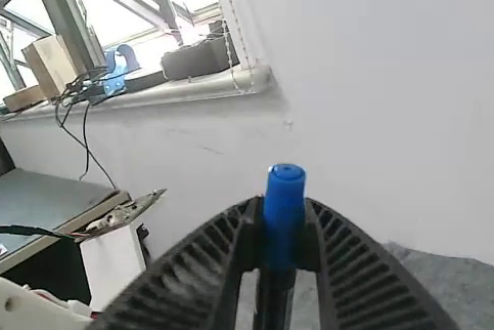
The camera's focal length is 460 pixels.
From the image, the width of the cardboard box is estimated at 12.9 cm.
Looking through the camera, the windowsill is about 87.5 cm away.
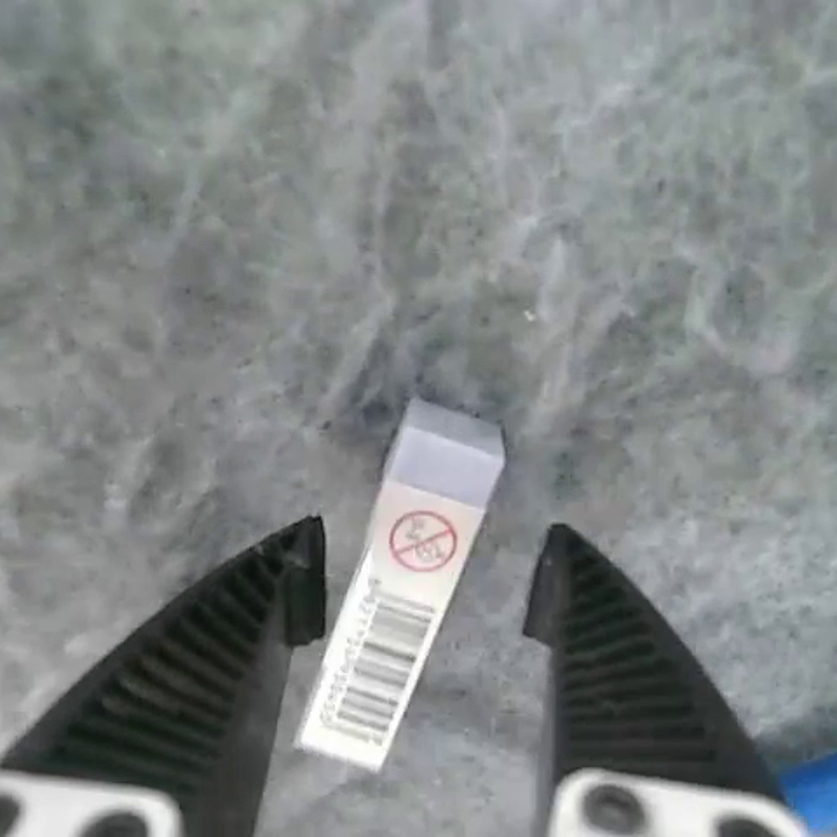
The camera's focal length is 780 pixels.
From the image, the width of the eraser is estimated at 1.5 cm.
Looking through the camera, the eraser is about 12.5 cm away.
